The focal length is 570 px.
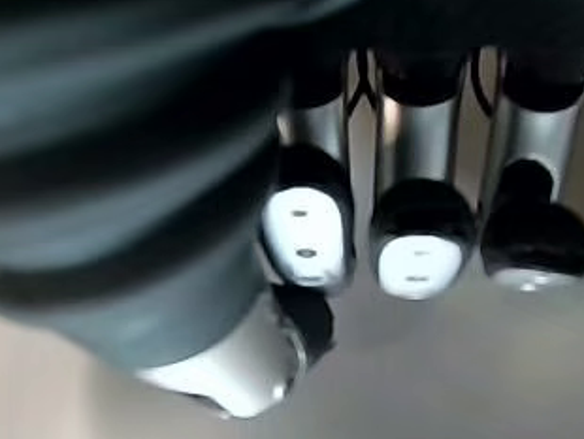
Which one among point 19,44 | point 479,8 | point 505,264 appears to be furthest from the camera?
point 505,264

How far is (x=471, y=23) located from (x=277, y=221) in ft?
0.147

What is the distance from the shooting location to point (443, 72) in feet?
0.333

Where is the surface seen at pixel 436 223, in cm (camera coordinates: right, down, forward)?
(2.7, 0.1, 10.6)

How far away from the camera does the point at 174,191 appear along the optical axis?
5.9 centimetres

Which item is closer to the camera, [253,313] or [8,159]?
[8,159]

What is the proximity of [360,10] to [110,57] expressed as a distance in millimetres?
40

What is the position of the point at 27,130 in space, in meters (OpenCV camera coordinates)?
(-0.023, -0.007, 0.052)

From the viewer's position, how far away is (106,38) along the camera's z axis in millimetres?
49

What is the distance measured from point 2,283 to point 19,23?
30 mm

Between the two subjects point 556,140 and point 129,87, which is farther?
point 556,140

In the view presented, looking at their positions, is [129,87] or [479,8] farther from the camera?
[479,8]

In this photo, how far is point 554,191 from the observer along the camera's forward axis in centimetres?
11.3

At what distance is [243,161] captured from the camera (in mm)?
70

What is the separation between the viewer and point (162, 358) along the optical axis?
78mm

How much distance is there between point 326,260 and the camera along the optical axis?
0.118 m

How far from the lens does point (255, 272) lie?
0.083 meters

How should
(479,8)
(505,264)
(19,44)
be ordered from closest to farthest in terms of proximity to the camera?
(19,44) → (479,8) → (505,264)

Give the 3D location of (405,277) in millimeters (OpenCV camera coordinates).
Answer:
(25, 13, 123)

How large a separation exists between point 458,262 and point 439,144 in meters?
0.023

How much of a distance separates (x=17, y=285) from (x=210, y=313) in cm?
2.3

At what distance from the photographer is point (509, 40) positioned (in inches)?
3.47
